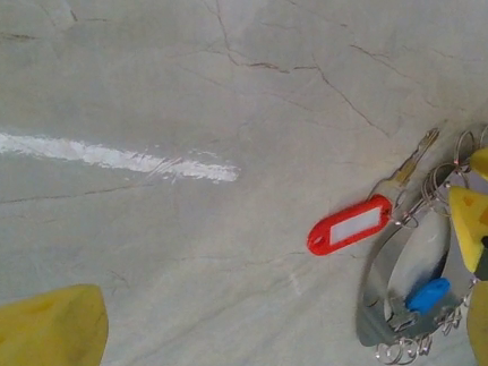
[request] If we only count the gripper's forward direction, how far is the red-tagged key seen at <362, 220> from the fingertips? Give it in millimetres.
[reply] about 111 millimetres
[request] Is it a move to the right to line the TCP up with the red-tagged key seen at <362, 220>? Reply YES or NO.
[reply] YES
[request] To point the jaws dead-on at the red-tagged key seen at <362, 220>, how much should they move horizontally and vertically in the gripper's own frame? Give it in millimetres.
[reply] 39 millimetres to the right, then 61 millimetres down
